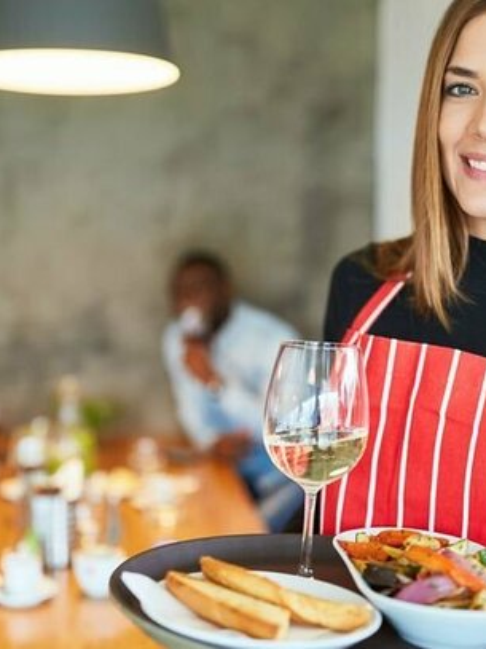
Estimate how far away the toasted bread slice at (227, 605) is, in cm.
95.4
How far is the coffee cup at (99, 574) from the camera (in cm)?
204.1
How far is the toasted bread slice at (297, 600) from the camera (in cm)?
96.3
